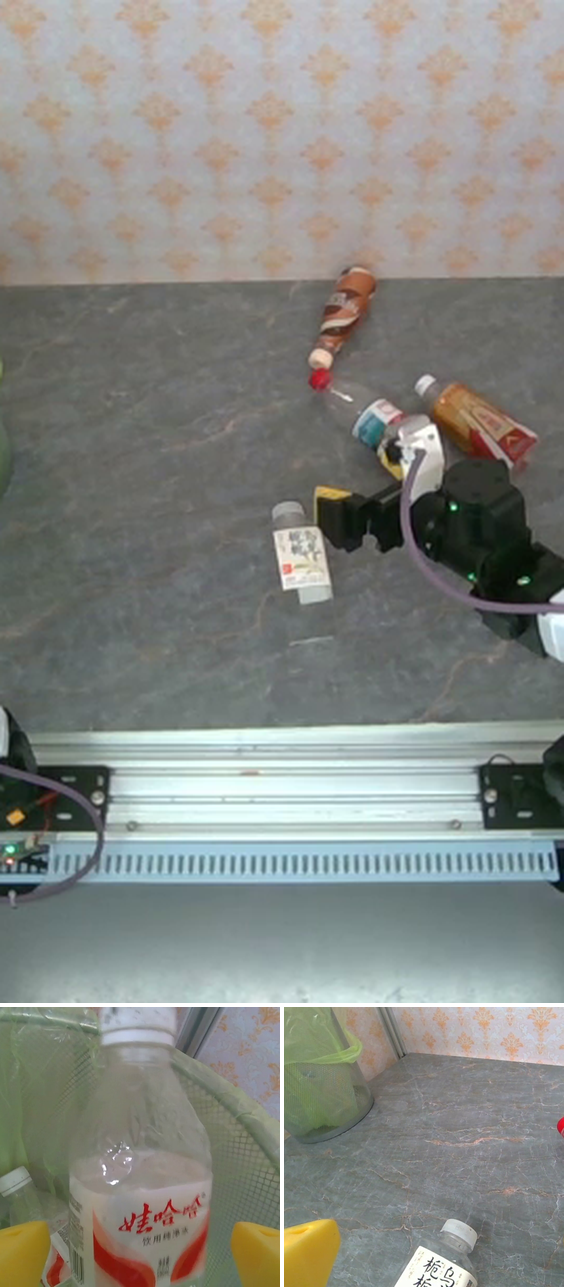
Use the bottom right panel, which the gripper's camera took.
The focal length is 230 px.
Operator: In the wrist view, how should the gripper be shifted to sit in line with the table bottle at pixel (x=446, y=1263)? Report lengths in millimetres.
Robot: left by 6mm, then down by 123mm
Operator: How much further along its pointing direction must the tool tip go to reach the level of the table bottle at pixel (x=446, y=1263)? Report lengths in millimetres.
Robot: 76mm
